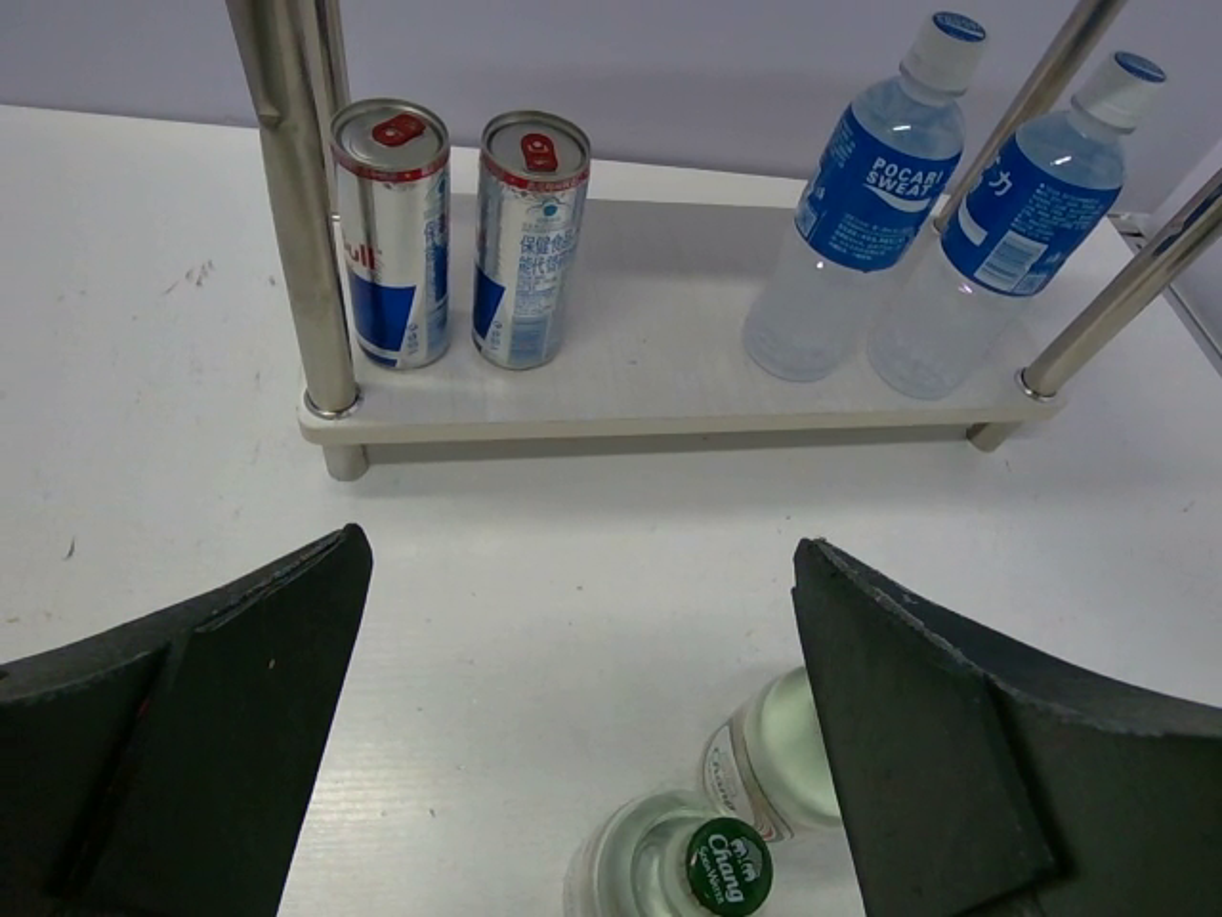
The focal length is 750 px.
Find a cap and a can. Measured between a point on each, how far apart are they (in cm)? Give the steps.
Cap: pixel (944, 56), depth ≈ 32.4 cm
Can: pixel (388, 142), depth ≈ 32.7 cm
Difference across the image ≈ 24.6 cm
Depth difference = 32.7 − 32.4 = 0.3 cm
Distance = √(difference across the image² + depth difference²) = √(24.6² + 0.3²) = 24.6 cm
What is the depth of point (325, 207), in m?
0.303
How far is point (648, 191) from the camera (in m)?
0.647
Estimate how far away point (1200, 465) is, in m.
0.596
